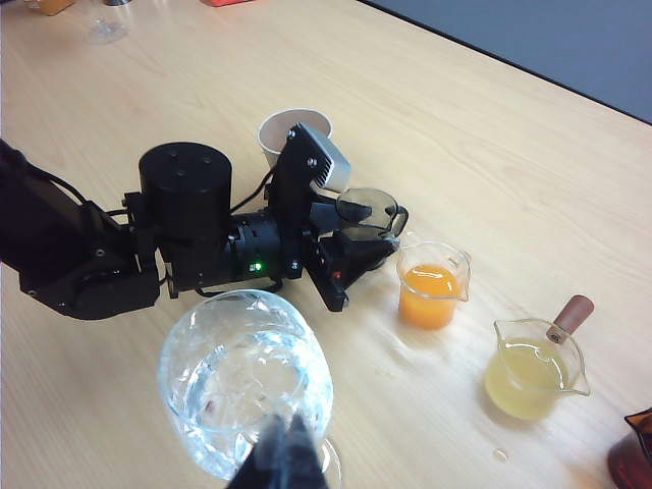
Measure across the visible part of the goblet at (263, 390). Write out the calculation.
Physical size ≈ 7.7 cm
Endpoints: (164, 400), (331, 384)
Size in pixels = √((331 - 164)² + (400 - 384)²) = 168 px
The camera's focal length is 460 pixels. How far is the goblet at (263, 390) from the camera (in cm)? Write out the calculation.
Distance from the camera = focal length × physical size / size in pixels = 460 × 7.7 / 168 = 21.1 cm
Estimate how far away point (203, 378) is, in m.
0.21
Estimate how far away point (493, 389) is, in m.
0.37
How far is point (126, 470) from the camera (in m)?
0.36
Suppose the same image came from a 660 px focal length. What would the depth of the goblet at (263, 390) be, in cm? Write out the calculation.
Distance from the camera = focal length × physical size / size in pixels = 660 × 7.7 / 168 = 30.2 cm
